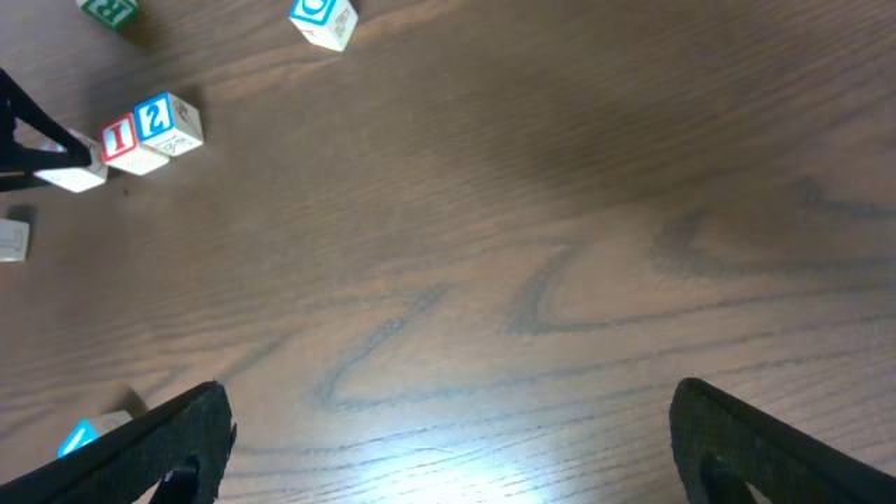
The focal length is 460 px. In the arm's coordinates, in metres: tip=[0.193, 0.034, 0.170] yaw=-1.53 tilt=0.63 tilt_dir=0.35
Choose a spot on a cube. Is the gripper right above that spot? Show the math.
Cube: pixel (170, 126)
Where the gripper would land: (510, 358)
Gap right in the image: about -0.225 m
Gap up in the image: about 0.152 m
Image right, in the arm's axes = (cos(yaw), sin(yaw)) = (cos(-1.53), sin(-1.53)) = (0.041, -0.999)
Image up, in the arm's axes = (-sin(yaw), cos(yaw)) = (0.999, 0.041)
Move = gap right * image right + gap up * image up = -0.225 * (0.041, -0.999) + 0.152 * (0.999, 0.041) = (0.143, 0.231) m
New position = tip + move = (0.193, 0.034) + (0.143, 0.231) = (0.336, 0.265) m
Length of the move = sqrt(0.143^2 + 0.231^2) = 0.272 m
Lined up (within 0.02 m)? 0.272 >= 0.02, so no
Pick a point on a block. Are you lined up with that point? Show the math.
Block: pixel (318, 27)
Where the gripper would land: (510, 358)
Gap right in the image: about -0.120 m
Gap up in the image: about 0.214 m
Image right, in the arm's axes = (cos(yaw), sin(yaw)) = (cos(-1.53), sin(-1.53)) = (0.041, -0.999)
Image up, in the arm's axes = (-sin(yaw), cos(yaw)) = (0.999, 0.041)
Move = gap right * image right + gap up * image up = -0.120 * (0.041, -0.999) + 0.214 * (0.999, 0.041) = (0.209, 0.129) m
New position = tip + move = (0.193, 0.034) + (0.209, 0.129) = (0.402, 0.163) m
Length of the move = sqrt(0.209^2 + 0.129^2) = 0.246 m
Lined up (within 0.02 m)? 0.246 >= 0.02, so no
